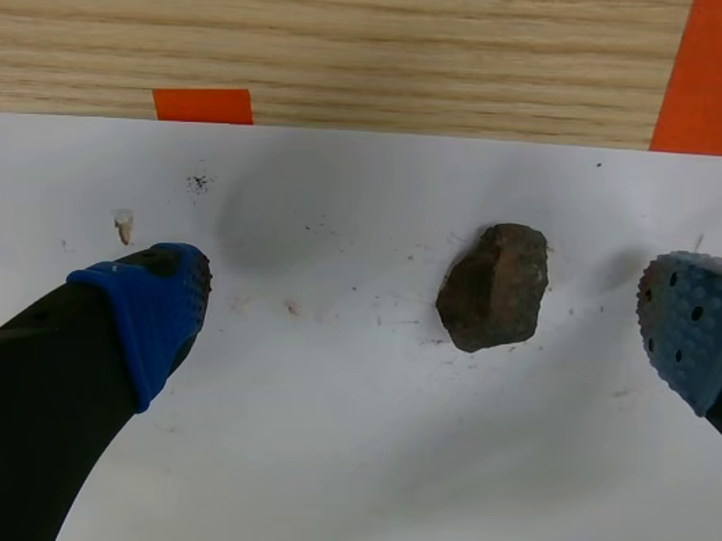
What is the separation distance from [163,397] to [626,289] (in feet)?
0.40

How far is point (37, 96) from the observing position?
0.356 feet

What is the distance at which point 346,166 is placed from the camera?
113mm

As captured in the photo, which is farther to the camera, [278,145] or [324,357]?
[324,357]

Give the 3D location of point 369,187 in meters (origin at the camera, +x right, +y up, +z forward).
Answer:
(0.002, 0.018, 0.115)

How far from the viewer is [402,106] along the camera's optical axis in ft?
0.35

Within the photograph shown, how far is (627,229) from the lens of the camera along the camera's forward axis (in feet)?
0.39

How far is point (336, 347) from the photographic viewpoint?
0.442 ft

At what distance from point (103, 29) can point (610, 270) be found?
4.68 inches

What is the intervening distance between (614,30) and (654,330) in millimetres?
59

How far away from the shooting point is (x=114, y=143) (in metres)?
0.11

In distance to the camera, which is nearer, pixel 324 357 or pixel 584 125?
pixel 584 125

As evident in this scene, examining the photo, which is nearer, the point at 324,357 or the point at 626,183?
the point at 626,183

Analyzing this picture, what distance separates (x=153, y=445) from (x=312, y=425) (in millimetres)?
47

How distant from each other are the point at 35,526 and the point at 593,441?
132 mm

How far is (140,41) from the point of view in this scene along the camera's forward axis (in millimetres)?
103

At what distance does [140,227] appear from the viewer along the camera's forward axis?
12.1 centimetres

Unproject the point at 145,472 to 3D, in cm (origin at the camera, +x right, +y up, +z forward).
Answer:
(-6.4, -6.0, 15.8)

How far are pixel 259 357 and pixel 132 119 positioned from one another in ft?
0.21

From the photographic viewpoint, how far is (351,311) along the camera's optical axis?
0.425 ft

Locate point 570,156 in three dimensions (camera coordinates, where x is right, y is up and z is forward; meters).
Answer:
(0.044, 0.024, 0.110)
